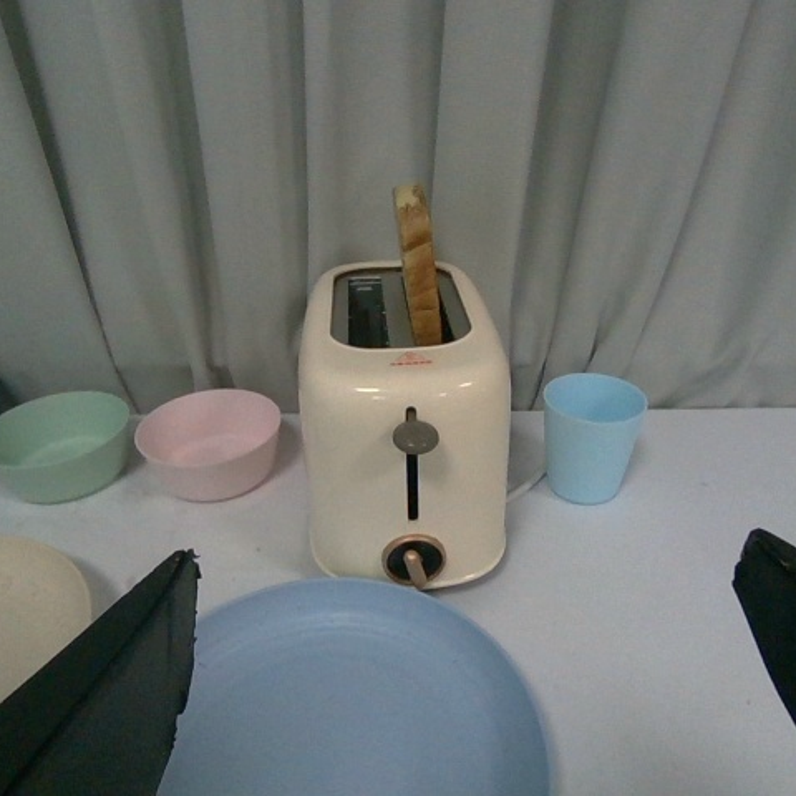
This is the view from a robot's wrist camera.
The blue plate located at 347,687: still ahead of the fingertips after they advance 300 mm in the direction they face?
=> no
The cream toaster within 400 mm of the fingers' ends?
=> yes
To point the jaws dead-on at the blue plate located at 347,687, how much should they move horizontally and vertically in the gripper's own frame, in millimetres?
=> left 31; down 252
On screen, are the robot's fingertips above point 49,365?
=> no
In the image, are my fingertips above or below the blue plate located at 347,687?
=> above
